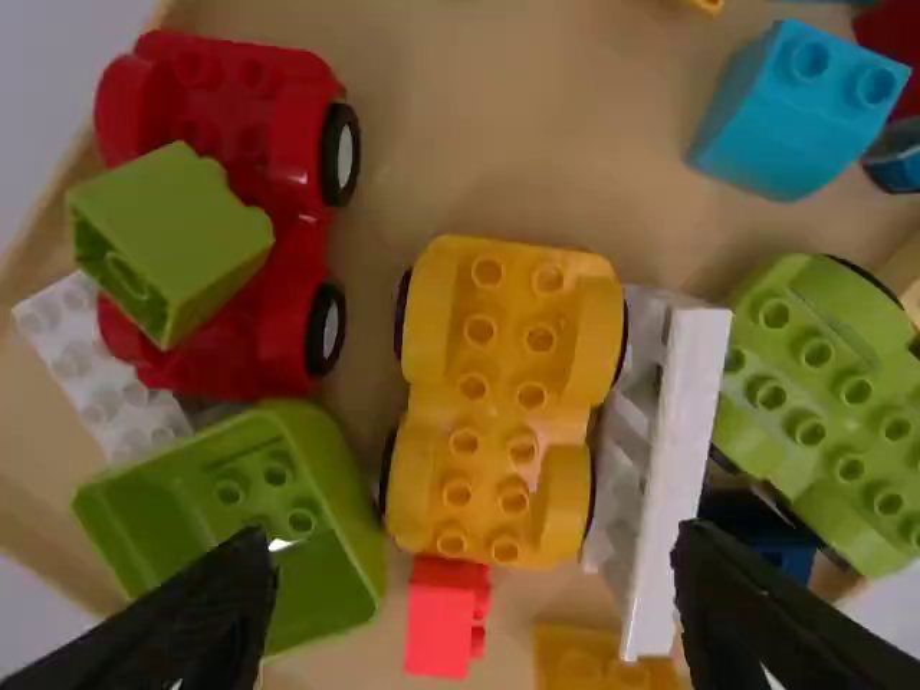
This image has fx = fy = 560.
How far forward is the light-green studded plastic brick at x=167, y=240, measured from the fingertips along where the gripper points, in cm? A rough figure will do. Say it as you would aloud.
Five centimetres
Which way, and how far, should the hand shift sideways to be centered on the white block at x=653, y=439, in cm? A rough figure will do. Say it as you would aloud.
Four centimetres to the right
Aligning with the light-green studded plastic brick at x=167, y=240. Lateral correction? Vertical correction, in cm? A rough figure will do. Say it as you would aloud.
Seven centimetres to the left, then four centimetres up
